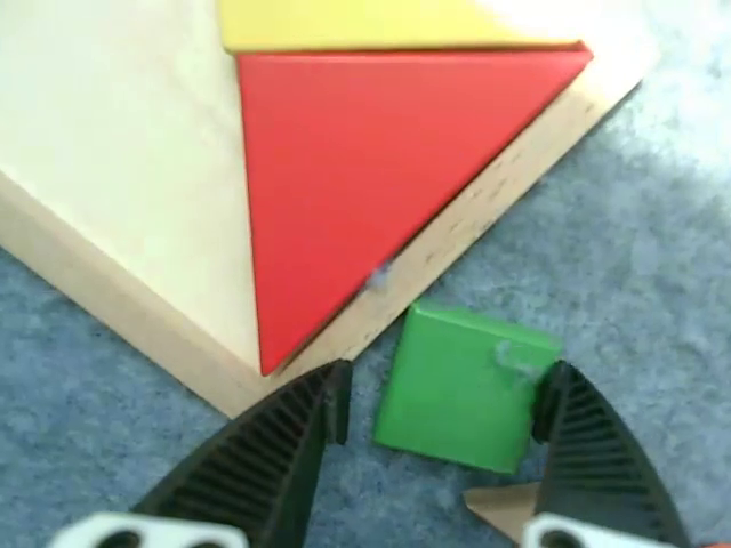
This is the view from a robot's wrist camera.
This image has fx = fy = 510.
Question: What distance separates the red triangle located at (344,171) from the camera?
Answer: Looks like 3.9 in.

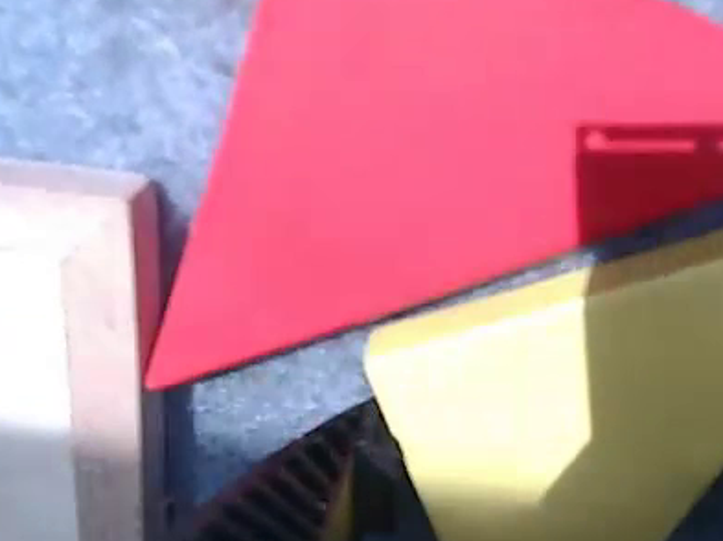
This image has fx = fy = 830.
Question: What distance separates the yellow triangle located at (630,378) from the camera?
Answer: Looks like 3.9 in.

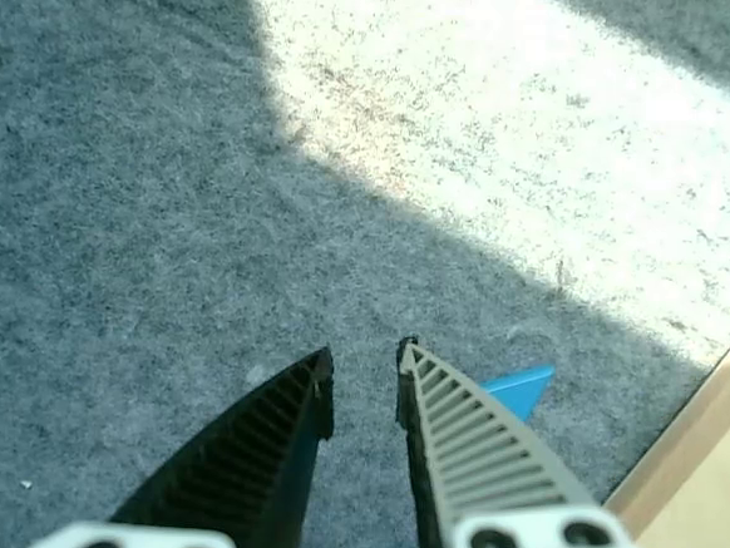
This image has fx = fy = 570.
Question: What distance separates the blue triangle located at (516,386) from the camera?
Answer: Looks like 6.7 in.

